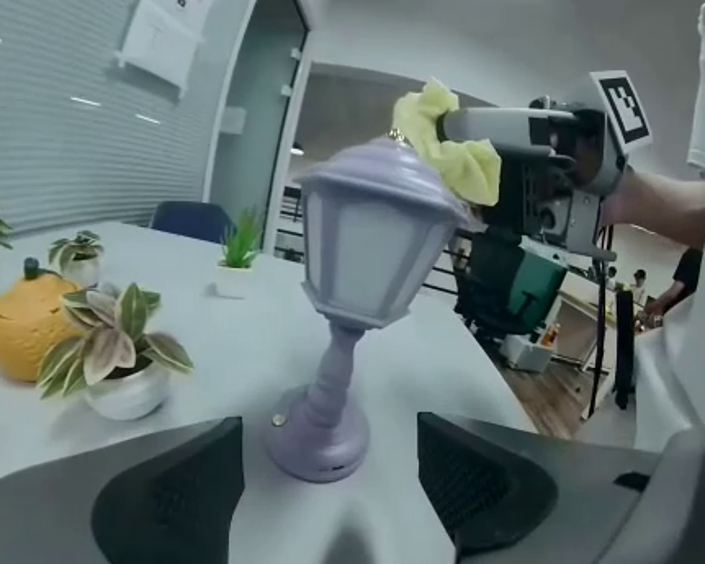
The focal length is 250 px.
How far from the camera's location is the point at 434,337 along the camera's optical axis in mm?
367

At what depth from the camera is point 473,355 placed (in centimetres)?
33.9

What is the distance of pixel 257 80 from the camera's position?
159.2cm

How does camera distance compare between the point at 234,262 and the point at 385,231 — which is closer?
the point at 385,231

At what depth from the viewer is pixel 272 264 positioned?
524 mm

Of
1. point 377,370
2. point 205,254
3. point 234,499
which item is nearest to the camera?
point 234,499

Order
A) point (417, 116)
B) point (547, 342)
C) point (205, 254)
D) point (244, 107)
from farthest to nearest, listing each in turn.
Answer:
point (547, 342) → point (244, 107) → point (205, 254) → point (417, 116)

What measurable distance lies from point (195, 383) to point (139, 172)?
0.91 meters

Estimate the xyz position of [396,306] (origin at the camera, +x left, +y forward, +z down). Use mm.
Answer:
(-19, 105, 11)

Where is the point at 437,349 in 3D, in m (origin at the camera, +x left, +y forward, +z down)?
(-0.121, 0.333, 0.094)

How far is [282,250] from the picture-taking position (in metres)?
2.51

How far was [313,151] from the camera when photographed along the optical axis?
2.77 m

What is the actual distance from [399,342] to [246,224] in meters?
0.26

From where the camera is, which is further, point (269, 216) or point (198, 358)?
point (269, 216)

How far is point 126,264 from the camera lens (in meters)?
0.33

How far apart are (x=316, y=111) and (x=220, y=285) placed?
296.8 cm

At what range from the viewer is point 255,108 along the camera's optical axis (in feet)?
5.50

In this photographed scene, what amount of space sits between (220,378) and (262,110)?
2.20 m

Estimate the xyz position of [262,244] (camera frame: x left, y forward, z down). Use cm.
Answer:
(78.7, 206.6, -33.7)

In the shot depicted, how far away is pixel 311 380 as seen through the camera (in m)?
0.21

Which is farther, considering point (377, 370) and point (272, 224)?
point (272, 224)

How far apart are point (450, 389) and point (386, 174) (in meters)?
0.25

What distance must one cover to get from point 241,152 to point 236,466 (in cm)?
218.4
